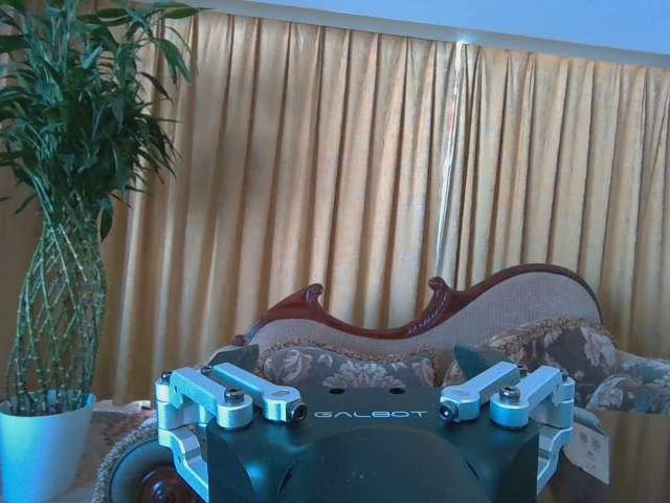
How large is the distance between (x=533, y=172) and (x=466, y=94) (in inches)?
24.52

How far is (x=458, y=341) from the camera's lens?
183.0 cm

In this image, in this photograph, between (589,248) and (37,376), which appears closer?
(37,376)

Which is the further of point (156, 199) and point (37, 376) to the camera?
point (156, 199)

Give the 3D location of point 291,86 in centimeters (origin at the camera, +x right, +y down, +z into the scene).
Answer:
(-26.3, -98.4, 237.5)

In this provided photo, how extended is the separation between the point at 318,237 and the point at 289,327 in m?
0.747

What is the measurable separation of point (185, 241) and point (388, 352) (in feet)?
4.360

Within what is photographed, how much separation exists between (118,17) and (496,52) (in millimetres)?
2048

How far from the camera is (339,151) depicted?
2397 millimetres

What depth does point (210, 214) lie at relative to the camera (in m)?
2.355

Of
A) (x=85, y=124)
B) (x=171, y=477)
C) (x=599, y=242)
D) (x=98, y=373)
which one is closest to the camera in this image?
(x=171, y=477)

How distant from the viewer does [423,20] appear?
7.390ft

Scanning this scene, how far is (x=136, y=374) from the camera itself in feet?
7.565

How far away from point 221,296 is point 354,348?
996mm

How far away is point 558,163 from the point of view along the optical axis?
2.512m

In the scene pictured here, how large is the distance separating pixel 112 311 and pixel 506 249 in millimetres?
2311

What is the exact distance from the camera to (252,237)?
7.812 feet

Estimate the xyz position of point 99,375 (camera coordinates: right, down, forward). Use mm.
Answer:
(-1314, 659, 2268)

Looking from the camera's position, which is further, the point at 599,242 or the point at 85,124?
the point at 599,242

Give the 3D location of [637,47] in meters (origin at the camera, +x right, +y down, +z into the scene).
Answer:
(1.710, -1.192, 2.335)

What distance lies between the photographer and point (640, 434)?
608mm

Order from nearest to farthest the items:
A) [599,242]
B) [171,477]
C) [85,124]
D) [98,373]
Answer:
[171,477], [85,124], [98,373], [599,242]

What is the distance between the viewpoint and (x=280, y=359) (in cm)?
156.7
